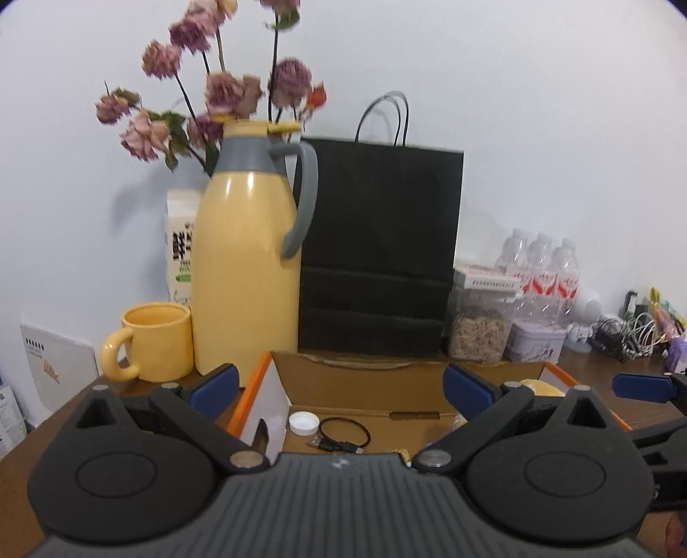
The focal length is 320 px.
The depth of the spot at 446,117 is 0.523 metres.
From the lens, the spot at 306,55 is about 0.502 metres away.
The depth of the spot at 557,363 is 0.486 metres.
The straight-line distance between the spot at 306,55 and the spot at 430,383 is 0.602 metres.
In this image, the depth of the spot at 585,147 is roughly 0.512 metres.
